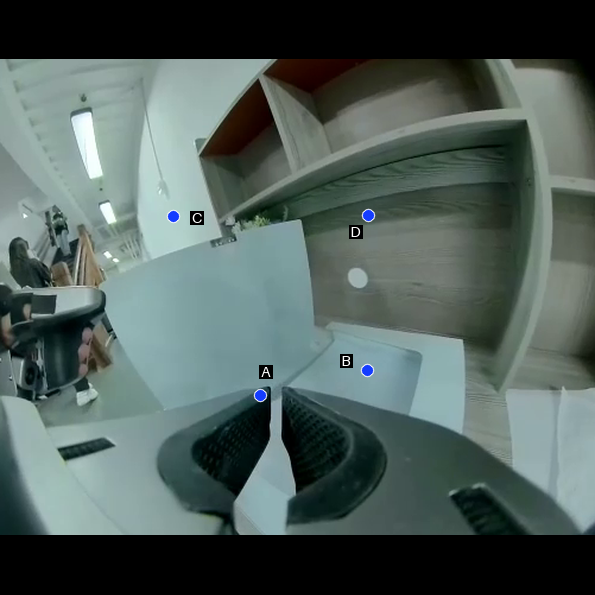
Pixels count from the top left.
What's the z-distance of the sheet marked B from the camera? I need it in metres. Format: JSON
{"estimate_m": 0.287}
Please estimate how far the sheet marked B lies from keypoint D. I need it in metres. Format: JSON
{"estimate_m": 0.291}
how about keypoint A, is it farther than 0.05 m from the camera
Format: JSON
{"estimate": true}
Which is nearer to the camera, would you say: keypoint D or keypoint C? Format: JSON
{"estimate": "keypoint D"}
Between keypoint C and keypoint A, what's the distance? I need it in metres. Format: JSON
{"estimate_m": 1.570}
